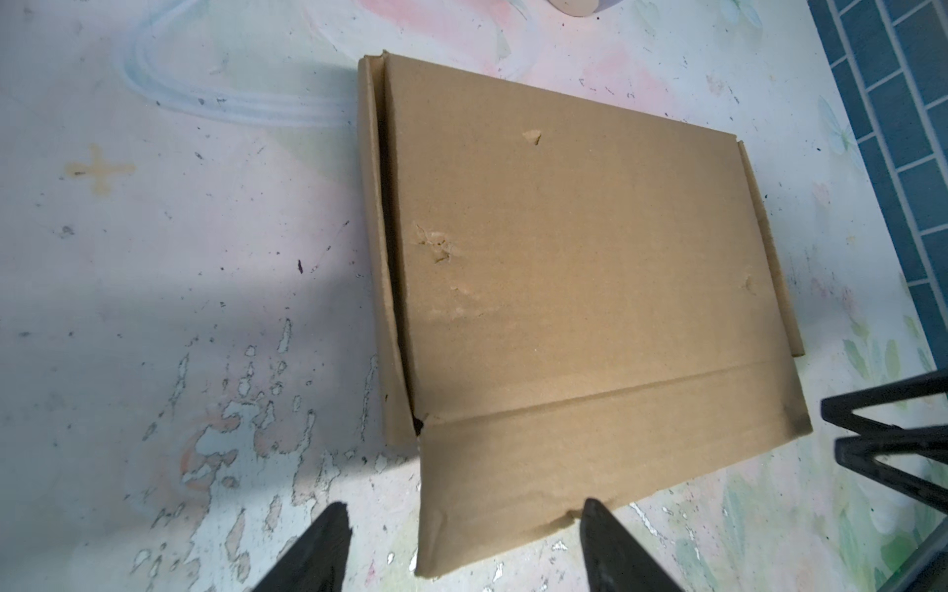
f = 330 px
Is the arm lined up on the box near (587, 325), give or take 4.2 centimetres? (yes/no)
Answer: No.
If the gripper moves 15 centimetres in the direction it points, is it still short of the box, or not? (yes/no)
Answer: No.
